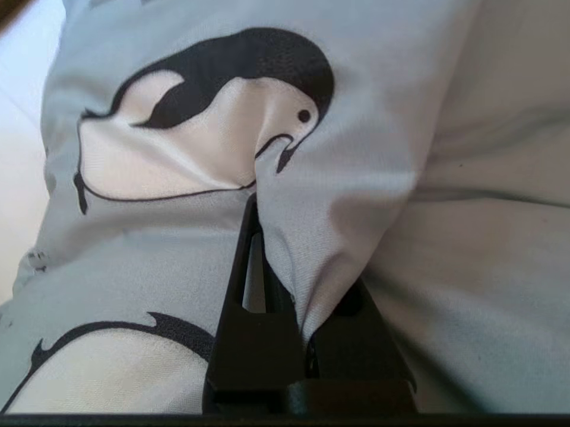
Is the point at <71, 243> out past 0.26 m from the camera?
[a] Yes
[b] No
[b] No

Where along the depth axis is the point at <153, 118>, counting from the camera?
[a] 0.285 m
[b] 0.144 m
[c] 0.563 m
[b] 0.144 m

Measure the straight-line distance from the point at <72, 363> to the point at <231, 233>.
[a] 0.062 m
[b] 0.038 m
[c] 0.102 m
[a] 0.062 m

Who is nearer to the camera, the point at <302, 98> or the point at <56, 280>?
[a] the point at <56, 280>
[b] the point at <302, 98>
[b] the point at <302, 98>

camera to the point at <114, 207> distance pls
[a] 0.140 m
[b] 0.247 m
[a] 0.140 m

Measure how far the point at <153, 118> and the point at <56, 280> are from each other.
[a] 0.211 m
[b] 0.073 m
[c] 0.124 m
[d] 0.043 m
[b] 0.073 m

